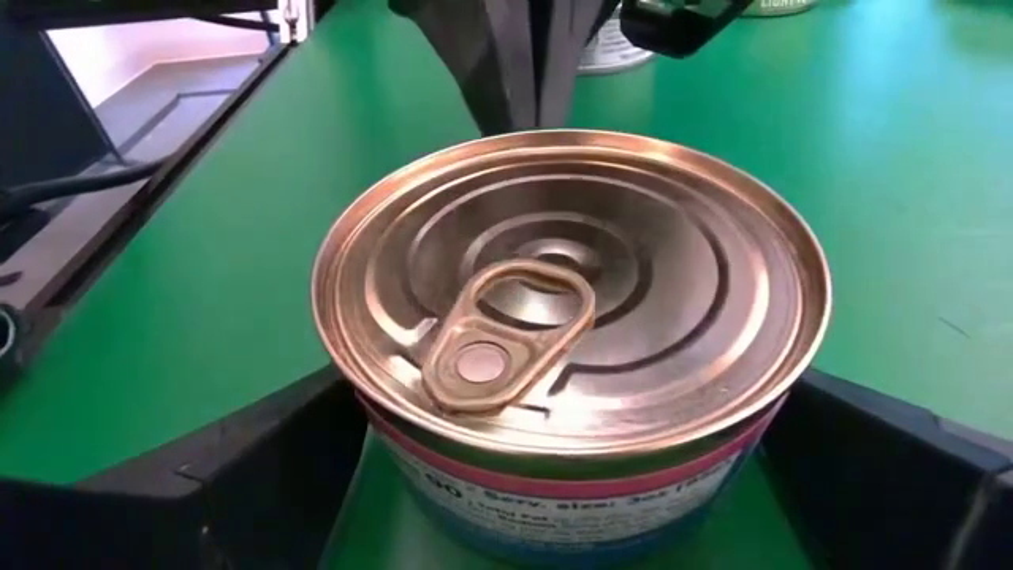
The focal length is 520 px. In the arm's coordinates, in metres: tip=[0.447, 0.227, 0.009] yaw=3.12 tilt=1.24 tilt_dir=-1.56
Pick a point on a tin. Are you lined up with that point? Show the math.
Tin: pixel (570, 319)
Going straight down, the gripper lands at: (564, 373)
Error right in the image ≈ 0.001 m
Error up in the image ≈ -0.013 m, after correcting for the viewing angle (in raw pixels, the point is above the landing spot)
Image right, in the arm's axes = (cos(yaw), sin(yaw)) = (cos(3.12), sin(3.12)) = (-1.000, 0.022)
Image up, in the arm's axes = (-sin(yaw), cos(yaw)) = (-0.022, -1.000)
Move = error right · image right + error up · image up = 0.001 · (-1.000, 0.022) + (-0.013) · (-0.022, -1.000) = (-0.001, 0.013) m
Target = tip + move = (0.447, 0.227) + (-0.001, 0.013) = (0.446, 0.240) m
Length of the move = √((-0.001)² + 0.013²) = 0.013 m
Lined up (within 0.02 m)? 0.013 < 0.02, so yes
